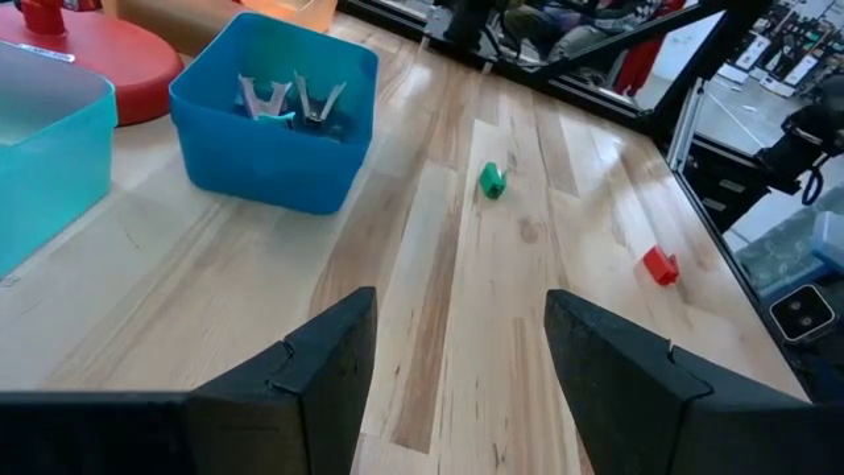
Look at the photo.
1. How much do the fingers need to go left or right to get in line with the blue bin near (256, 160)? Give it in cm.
Close to 12.0 centimetres to the left.
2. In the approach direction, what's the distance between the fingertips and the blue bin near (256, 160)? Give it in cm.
Estimated 18.1 centimetres.
